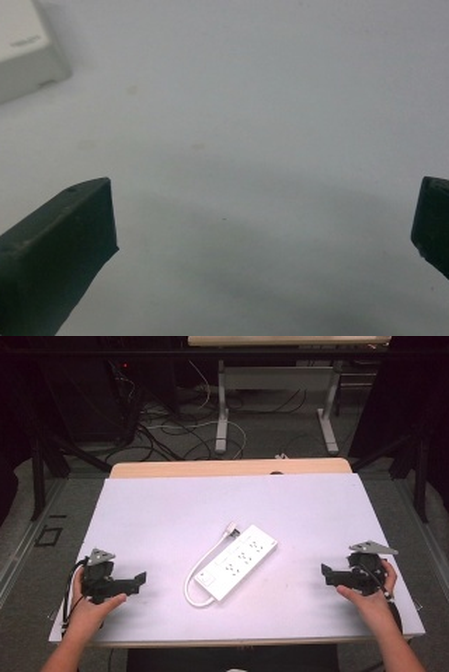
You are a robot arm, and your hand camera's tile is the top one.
Query: Answer this for the image: point <401, 152> closer to the camera than point <113, 283>?
Options: No | Yes
Result: No
Query: hey which is further back, point <23, 118> or point <260, 227>
Options: point <23, 118> | point <260, 227>
Result: point <23, 118>
Query: Does the camera see point <168, 126> at a greater distance than point <198, 269>?
Options: Yes | No
Result: Yes
